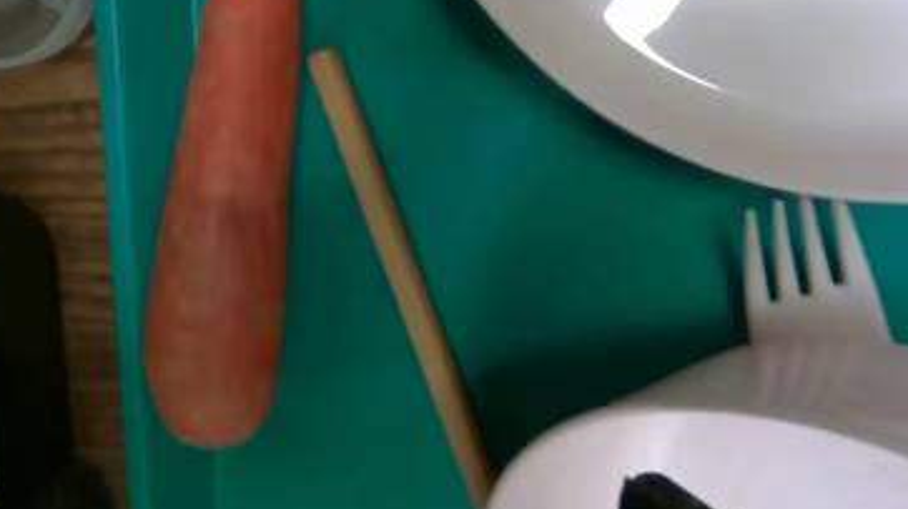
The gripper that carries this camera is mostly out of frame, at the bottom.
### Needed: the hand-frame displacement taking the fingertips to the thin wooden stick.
left 8 millimeters, up 23 millimeters, forward 97 millimeters

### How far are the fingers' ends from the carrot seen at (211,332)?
74 millimeters

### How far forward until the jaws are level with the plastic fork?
65 millimeters

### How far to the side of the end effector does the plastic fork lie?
right 92 millimeters

